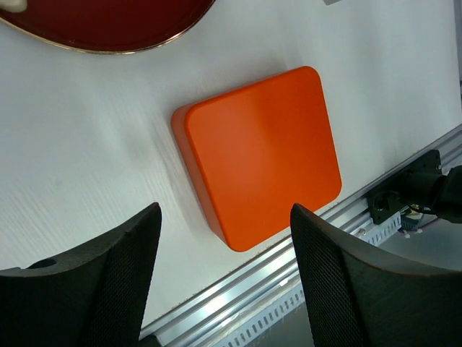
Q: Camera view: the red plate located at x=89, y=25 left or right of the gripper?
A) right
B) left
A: B
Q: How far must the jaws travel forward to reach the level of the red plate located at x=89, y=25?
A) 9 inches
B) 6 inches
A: A
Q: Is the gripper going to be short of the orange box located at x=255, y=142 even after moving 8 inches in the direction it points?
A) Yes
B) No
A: B
